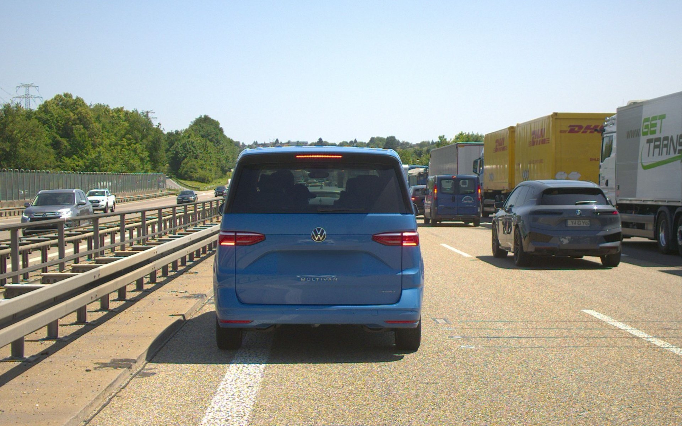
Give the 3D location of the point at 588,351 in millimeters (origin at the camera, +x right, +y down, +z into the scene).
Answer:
(2342, 1334, 11439)

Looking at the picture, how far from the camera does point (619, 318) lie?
14.4m

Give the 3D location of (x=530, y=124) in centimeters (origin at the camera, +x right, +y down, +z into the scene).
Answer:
(767, -335, 4875)

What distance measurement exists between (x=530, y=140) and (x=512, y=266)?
985 inches

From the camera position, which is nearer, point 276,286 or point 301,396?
point 301,396

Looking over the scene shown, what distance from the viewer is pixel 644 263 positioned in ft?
81.1

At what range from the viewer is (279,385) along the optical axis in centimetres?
936

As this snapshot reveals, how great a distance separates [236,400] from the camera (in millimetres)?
8723

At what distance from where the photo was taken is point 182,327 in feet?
41.5

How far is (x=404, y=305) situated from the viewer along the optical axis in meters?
10.4

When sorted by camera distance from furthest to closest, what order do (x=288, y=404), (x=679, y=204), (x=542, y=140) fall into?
1. (x=542, y=140)
2. (x=679, y=204)
3. (x=288, y=404)

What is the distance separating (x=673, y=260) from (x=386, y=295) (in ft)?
55.2

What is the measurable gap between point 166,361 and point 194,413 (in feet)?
7.90

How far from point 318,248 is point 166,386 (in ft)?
6.06

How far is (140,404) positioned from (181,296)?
298 inches

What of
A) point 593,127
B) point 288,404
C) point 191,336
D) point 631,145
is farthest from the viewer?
point 593,127

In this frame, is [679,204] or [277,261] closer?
[277,261]

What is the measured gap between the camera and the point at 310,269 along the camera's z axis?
10.5 m

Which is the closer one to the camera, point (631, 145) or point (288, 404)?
point (288, 404)

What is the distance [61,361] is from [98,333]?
1.95m

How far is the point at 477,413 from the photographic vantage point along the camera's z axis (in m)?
8.27

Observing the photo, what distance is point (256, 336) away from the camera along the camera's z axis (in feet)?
37.2

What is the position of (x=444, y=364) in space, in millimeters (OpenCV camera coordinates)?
(927, 1346, 10609)
